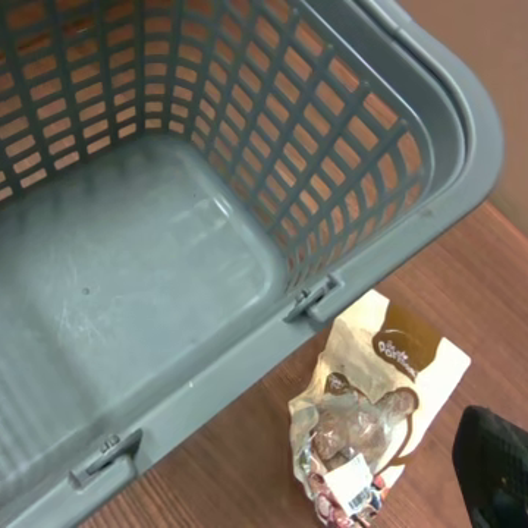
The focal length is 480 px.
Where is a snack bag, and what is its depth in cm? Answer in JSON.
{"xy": [390, 367], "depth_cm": 44.6}
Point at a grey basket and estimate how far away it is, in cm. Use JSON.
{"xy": [88, 192], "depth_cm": 47.6}
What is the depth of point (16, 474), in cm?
38.5
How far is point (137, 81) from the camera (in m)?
0.438
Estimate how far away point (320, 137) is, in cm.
35.7
